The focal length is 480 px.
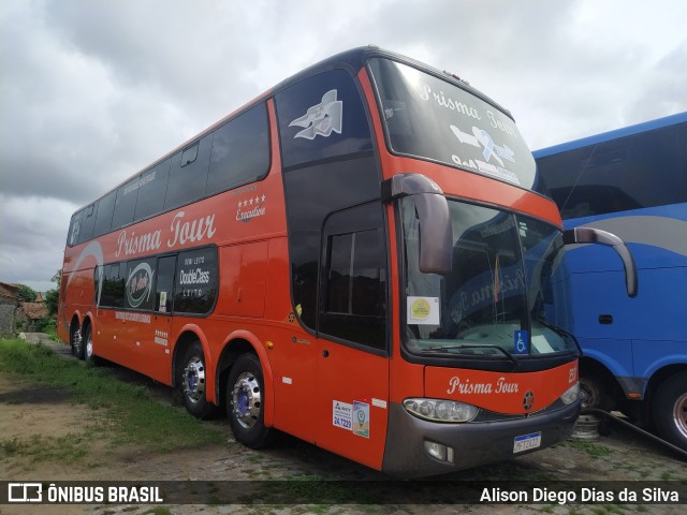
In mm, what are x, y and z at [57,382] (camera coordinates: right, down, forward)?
(-5694, 2489, 9555)

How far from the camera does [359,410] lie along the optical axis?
157 inches

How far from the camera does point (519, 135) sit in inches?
228

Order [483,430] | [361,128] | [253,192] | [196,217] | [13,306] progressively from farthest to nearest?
[13,306], [196,217], [253,192], [361,128], [483,430]

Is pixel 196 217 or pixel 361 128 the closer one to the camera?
pixel 361 128

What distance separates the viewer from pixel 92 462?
4891 millimetres

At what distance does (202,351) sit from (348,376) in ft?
10.7

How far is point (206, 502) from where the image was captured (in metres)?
3.95

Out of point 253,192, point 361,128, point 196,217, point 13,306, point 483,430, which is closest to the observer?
point 483,430

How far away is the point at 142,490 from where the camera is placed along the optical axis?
415cm

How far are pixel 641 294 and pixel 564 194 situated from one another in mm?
1891

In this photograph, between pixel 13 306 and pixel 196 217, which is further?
pixel 13 306

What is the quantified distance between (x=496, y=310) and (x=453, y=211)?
913 millimetres

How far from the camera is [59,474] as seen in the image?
454 centimetres

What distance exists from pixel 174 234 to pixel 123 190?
3838 millimetres

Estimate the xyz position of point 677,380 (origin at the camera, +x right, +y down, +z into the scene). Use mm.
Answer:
(4106, 1509, 5895)

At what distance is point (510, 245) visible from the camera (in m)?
4.32

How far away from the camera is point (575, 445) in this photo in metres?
6.06

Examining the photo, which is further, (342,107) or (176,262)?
(176,262)

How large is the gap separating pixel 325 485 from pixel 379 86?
366cm

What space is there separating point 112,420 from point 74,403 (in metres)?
1.51

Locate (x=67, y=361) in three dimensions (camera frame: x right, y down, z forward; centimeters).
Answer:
(-735, 275, 1277)

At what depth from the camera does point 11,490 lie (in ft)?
13.5
